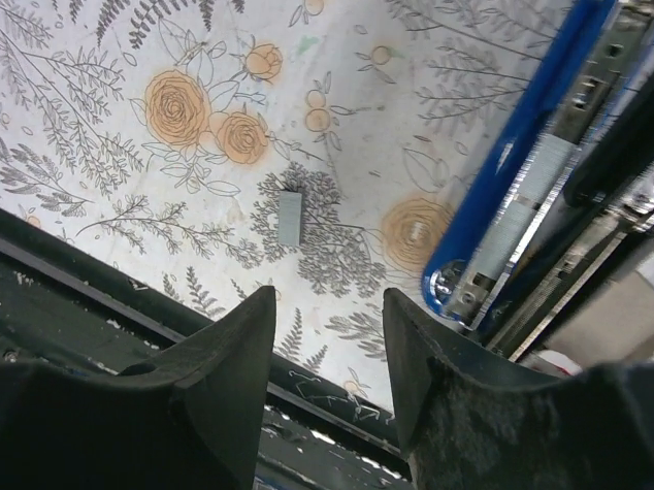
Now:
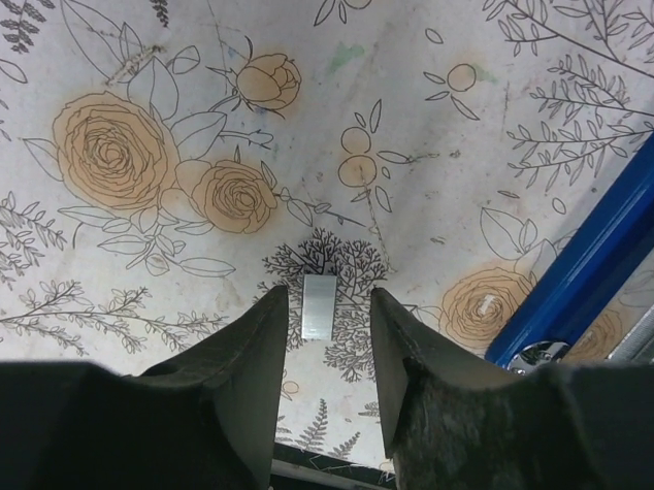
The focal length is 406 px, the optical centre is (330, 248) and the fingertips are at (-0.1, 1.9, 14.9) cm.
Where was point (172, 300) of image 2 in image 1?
[200, 213]
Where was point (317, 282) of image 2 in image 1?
[291, 202]
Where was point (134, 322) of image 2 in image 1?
[175, 229]
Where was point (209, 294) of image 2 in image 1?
[223, 209]
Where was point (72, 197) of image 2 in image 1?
[150, 136]
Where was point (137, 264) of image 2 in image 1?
[181, 184]
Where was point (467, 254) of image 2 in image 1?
[397, 185]
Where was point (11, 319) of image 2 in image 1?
[106, 221]
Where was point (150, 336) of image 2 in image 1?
[184, 241]
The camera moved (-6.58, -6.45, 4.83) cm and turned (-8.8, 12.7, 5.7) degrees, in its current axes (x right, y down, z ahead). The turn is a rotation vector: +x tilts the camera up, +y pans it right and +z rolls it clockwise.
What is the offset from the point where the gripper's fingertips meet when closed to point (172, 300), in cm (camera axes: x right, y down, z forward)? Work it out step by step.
Match in image 1: (200, 213)
Lens distortion: small
Corrected for the turn = (200, 213) rotated by (8.8, -12.7, -5.7) degrees = (80, 161)
Shift in y = 161 - 300 = -139 px
Pixels from centre = 161 - 248 = -87 px
Depth = (focal length * move down - pixels from centre * move ahead) / shift = (406 * (-6.45) - (-87) * 4.83) / (-139) = (-2618.7 - (-420.21)) / (-139) = -2198.49 / (-139) = 15.8 cm
Right of the camera = (x - centre x) * depth / focal length = (172 - 330) * 15.8 / 406 = -6.1 cm
Down from the camera = (y - centre y) * depth / focal length = (300 - 248) * 15.8 / 406 = 2.0 cm
From the fingertips = (right, down, depth) - fingertips = (-6.1, 2.0, 15.8) - (-0.1, 1.9, 14.9) = (-6.0, 0.1, 0.9) cm
Between the fingers? no
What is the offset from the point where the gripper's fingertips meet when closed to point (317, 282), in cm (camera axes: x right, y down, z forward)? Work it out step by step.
Match in image 1: (291, 202)
Lens distortion: small
Corrected for the turn = (291, 202) rotated by (8.8, -12.7, -5.7) degrees = (186, 142)
Shift in y = 142 - 282 = -140 px
Pixels from centre = 142 - 248 = -106 px
Depth = (focal length * move down - pixels from centre * move ahead) / shift = (406 * (-6.45) - (-106) * 4.83) / (-140) = (-2618.7 - (-511.98)) / (-140) = -2106.72 / (-140) = 15.0 cm
Right of the camera = (x - centre x) * depth / focal length = (317 - 330) * 15.0 / 406 = -0.5 cm
Down from the camera = (y - centre y) * depth / focal length = (282 - 248) * 15.0 / 406 = 1.3 cm
From the fingertips = (right, down, depth) - fingertips = (-0.5, 1.3, 15.0) - (-0.1, 1.9, 14.9) = (-0.4, -0.6, 0.1) cm
Between the fingers? maybe
